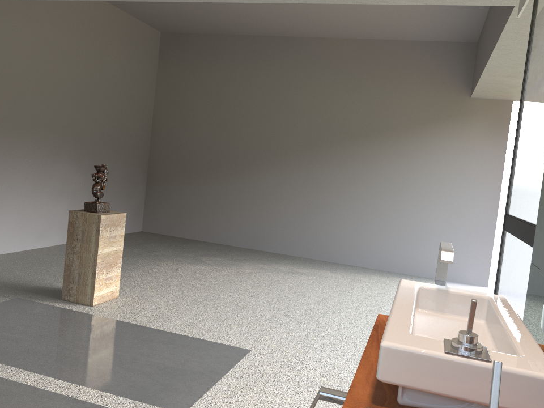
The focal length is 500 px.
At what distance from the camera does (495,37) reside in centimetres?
394

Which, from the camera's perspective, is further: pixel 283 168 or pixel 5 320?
pixel 283 168

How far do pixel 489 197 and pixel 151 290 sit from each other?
4233 mm

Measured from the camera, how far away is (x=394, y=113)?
649 cm

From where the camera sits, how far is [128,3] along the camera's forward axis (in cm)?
616

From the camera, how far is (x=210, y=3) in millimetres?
5793

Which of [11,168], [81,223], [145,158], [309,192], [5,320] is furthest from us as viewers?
[145,158]

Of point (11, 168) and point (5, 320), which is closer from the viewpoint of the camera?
point (5, 320)

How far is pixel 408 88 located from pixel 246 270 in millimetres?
3130

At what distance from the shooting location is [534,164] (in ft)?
11.5

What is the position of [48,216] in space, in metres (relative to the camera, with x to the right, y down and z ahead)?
(-2.55, 0.14, 5.74)

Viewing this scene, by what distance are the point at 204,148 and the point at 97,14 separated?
7.40 feet

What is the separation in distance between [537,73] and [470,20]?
4.31ft

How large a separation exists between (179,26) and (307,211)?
3.15m

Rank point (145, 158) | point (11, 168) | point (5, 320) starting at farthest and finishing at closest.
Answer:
1. point (145, 158)
2. point (11, 168)
3. point (5, 320)

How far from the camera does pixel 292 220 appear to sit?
6.96 metres

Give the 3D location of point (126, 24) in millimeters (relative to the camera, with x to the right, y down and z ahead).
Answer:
(-1935, -2379, 6635)

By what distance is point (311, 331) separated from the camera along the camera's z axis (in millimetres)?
3800

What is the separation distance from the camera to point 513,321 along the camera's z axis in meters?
1.36

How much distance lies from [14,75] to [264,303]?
337cm

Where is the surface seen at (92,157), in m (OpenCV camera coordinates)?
(-2.26, -0.59, 6.34)

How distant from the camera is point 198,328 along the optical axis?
141 inches

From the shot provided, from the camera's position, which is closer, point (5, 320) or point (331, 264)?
point (5, 320)
